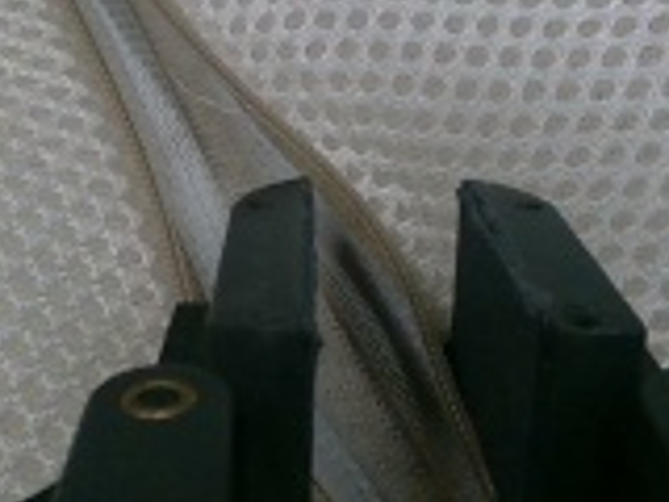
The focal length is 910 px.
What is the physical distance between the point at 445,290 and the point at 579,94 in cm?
3.6

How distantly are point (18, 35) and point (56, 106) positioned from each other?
1.2cm

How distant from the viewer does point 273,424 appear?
0.240 feet

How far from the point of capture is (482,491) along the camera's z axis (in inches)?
3.57

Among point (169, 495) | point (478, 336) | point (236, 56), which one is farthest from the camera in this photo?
point (236, 56)

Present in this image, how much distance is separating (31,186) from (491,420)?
55 mm

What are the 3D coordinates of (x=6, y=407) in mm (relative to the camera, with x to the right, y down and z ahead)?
(-34, 16, 93)

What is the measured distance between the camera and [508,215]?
88 millimetres

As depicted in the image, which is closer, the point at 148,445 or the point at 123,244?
the point at 148,445

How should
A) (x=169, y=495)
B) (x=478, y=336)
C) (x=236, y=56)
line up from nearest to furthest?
(x=169, y=495) < (x=478, y=336) < (x=236, y=56)

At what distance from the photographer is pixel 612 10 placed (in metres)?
0.116

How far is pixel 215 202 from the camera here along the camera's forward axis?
0.101 m

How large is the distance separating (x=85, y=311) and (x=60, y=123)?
0.023m

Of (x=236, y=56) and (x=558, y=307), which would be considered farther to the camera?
(x=236, y=56)

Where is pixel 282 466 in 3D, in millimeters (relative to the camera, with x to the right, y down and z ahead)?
(-4, 17, 74)

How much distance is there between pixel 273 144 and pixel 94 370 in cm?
3.1

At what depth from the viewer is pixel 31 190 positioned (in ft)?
0.327

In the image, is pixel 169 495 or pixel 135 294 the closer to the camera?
pixel 169 495

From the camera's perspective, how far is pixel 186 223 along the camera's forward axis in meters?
0.100

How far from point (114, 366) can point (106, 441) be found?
0.033 metres

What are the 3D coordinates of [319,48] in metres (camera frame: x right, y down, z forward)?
(-0.002, -0.024, 0.106)

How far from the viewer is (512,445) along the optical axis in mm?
77

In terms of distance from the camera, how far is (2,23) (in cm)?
11.0
